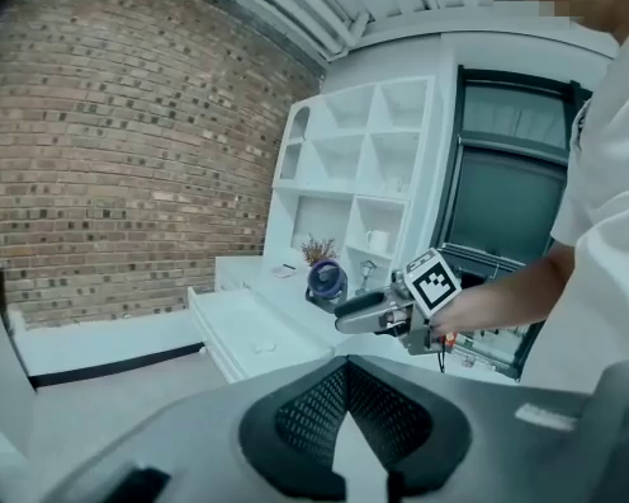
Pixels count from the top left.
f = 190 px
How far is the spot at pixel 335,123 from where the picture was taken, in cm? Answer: around 124.0 cm
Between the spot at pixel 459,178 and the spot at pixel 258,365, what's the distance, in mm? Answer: around 1589 mm
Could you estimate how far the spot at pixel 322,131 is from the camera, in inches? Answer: around 46.8 in
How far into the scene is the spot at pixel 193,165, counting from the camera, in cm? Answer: around 107.2 cm
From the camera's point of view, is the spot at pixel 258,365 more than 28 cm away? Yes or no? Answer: yes
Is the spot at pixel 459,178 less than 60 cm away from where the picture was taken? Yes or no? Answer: no
